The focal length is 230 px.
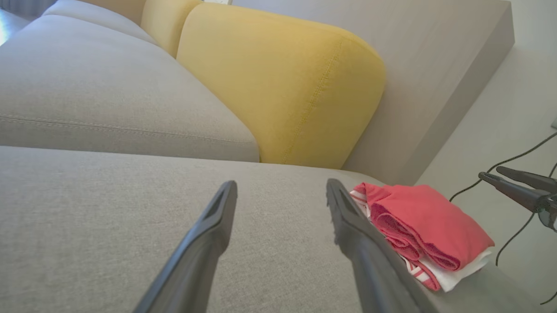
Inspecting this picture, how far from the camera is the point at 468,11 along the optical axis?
578 millimetres

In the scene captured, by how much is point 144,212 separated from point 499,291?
492 millimetres

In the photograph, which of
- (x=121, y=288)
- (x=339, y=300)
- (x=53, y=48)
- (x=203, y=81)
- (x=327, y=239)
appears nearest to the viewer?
(x=121, y=288)

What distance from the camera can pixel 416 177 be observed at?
0.827 metres

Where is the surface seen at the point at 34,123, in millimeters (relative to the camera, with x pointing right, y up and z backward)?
(-353, 49, -314)

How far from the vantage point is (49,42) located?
549 mm

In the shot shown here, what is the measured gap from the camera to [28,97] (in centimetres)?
32.9

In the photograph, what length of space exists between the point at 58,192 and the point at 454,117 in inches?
36.09

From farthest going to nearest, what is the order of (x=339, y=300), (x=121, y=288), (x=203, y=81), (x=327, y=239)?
1. (x=203, y=81)
2. (x=327, y=239)
3. (x=339, y=300)
4. (x=121, y=288)

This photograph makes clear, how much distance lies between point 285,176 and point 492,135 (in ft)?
2.469

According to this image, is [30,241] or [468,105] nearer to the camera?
[30,241]

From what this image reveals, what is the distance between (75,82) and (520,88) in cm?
113.7

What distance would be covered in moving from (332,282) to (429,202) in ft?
0.732

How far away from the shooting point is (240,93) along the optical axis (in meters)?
0.766

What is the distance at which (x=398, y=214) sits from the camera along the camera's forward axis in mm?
290

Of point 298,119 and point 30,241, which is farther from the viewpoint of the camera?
point 298,119

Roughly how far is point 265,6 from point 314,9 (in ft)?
1.350

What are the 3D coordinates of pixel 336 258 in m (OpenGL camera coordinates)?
(0.059, -0.104, -0.224)

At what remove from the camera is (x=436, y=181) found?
802 millimetres

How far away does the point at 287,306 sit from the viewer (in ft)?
0.519

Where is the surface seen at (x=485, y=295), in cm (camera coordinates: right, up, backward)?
(28.9, -19.3, -29.0)

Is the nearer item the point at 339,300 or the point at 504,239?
the point at 339,300

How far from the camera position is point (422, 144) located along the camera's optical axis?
2.203 feet
